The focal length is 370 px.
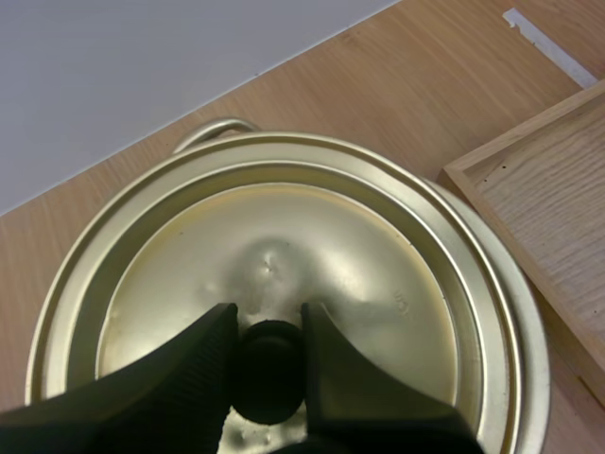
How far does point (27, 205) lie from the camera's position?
275 millimetres

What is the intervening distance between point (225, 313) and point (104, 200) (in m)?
0.203

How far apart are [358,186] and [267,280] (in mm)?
50

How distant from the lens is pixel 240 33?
0.819 feet

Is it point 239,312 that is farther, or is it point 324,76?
point 324,76

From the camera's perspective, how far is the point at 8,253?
0.263 meters

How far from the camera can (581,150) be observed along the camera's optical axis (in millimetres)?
223

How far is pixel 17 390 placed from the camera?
228 millimetres

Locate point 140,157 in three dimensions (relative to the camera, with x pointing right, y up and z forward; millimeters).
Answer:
(-127, 52, 276)

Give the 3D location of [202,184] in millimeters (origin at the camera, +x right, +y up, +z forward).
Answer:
(-41, 16, 143)

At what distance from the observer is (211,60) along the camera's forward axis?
255 millimetres

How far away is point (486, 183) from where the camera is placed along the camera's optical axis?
22.4 cm

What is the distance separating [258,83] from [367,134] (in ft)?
0.316

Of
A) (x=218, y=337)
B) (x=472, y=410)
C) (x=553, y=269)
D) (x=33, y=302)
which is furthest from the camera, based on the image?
(x=33, y=302)

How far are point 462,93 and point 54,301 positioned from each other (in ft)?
0.873

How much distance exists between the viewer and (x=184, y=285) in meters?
0.140

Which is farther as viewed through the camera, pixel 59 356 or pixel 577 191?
pixel 577 191

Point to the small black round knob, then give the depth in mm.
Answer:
(270, 379), 109 mm

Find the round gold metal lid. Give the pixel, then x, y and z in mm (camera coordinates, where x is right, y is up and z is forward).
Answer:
(313, 254), at (2, -11, 141)
